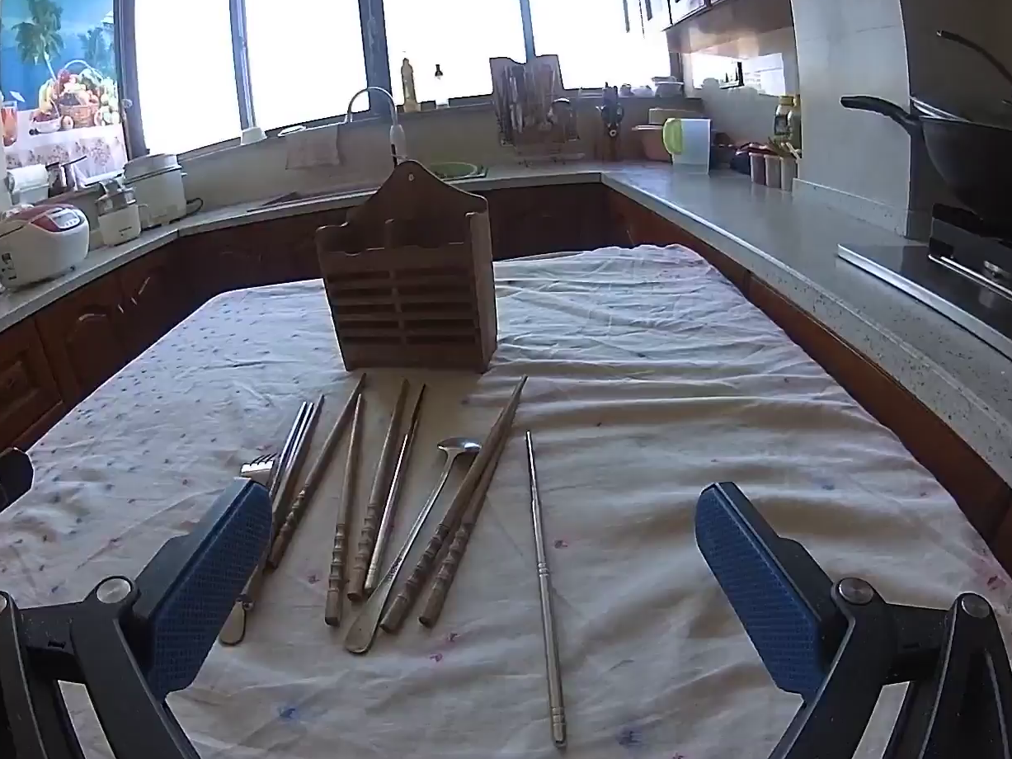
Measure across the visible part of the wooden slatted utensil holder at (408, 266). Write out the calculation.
Real size ≈ 19.2 cm
Edge pixels: (398, 165), (411, 367)
Size in the image = √((411 − 398)² + (367 − 165)²) = 202 px
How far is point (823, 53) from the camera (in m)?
0.669
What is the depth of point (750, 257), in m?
0.551
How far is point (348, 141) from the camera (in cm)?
190.1
